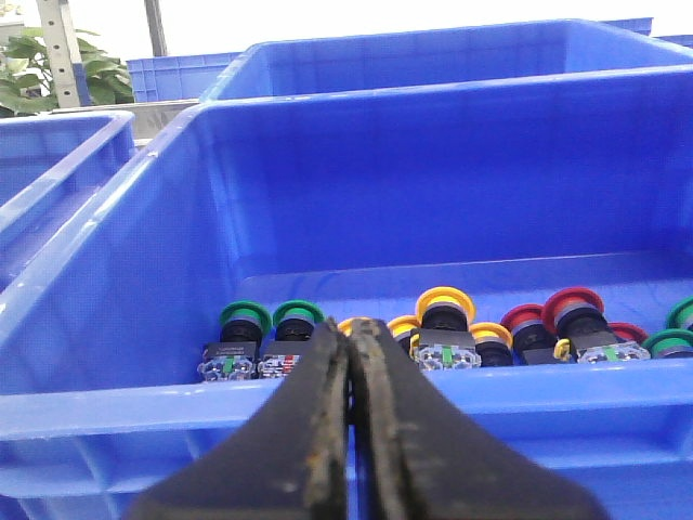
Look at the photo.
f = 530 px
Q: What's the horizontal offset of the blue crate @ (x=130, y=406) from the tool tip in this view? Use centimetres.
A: left 5.6 centimetres
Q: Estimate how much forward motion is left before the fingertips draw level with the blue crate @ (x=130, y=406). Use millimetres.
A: 20 millimetres
